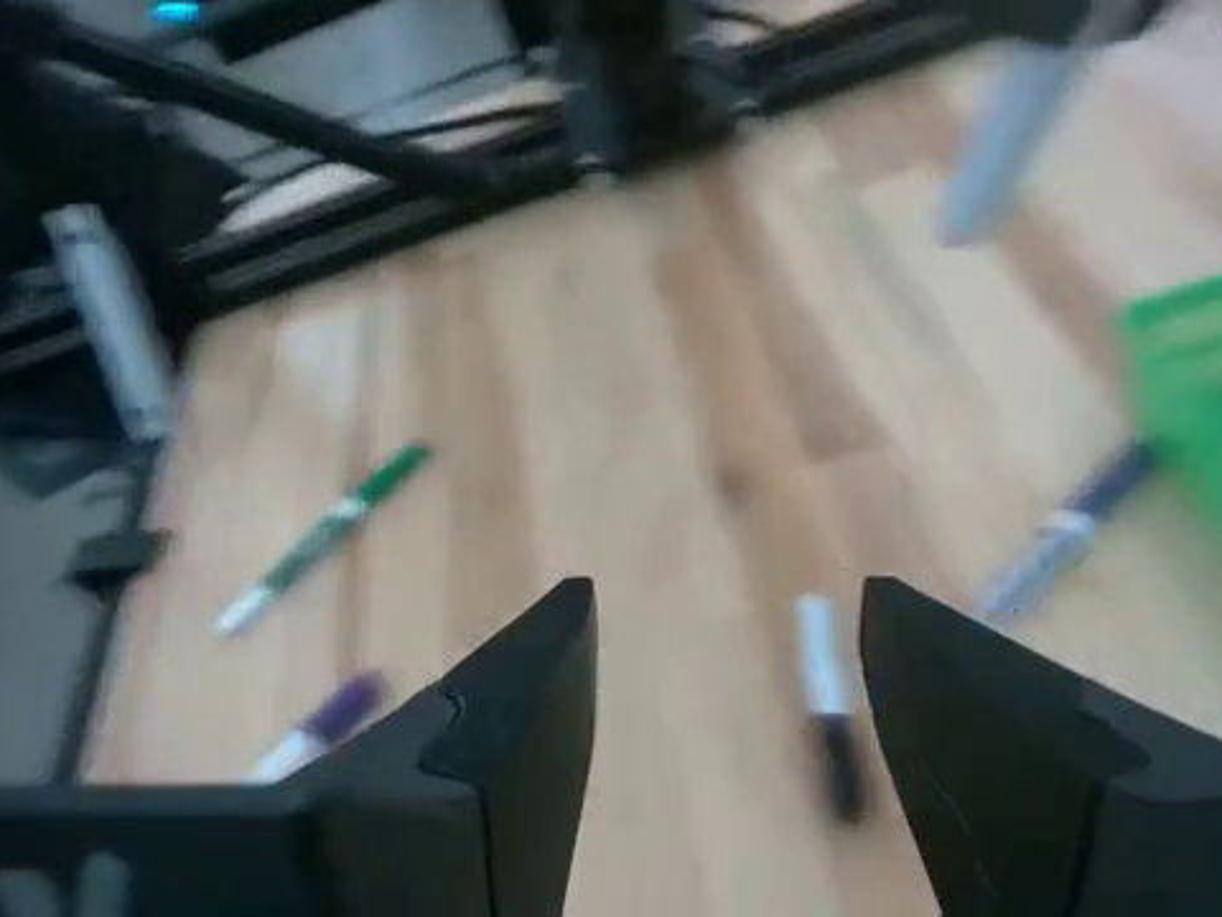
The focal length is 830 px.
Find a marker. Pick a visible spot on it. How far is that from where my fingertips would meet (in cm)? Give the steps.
Where the fingertips would meet: pixel (729, 602), depth ≈ 10.9 cm
Marker: pixel (344, 518), depth ≈ 42.3 cm
Forward = object depth - fingertip depth = 42.3 - 10.9 = 31.4 cm
Right of the fingertips ≈ -16.7 cm
Down from the fingertips ≈ 1.0 cm
Total distance = √(forward² + right² + down²) = √(31.4² + (-16.7)² + 1.0²) = 35.6 cm
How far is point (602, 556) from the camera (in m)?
0.375
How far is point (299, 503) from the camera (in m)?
0.449
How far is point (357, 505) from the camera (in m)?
0.427
